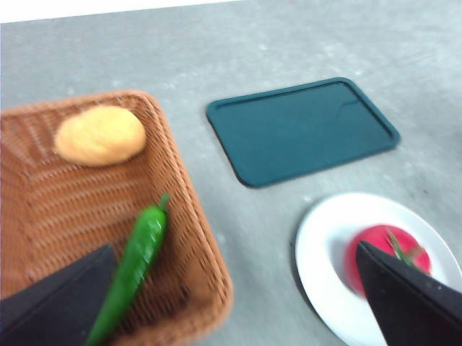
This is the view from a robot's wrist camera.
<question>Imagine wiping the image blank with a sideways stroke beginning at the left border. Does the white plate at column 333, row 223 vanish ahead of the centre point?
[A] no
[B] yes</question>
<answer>[A] no</answer>
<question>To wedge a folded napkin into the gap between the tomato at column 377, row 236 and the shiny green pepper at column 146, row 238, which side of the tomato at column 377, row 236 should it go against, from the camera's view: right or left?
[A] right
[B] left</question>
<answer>[B] left</answer>
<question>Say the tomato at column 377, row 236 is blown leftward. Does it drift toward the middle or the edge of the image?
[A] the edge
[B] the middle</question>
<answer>[B] the middle</answer>
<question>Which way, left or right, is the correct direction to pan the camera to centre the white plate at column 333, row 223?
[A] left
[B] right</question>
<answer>[B] right</answer>
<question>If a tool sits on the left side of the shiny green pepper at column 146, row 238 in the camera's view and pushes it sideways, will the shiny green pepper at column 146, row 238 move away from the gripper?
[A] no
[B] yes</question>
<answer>[A] no</answer>
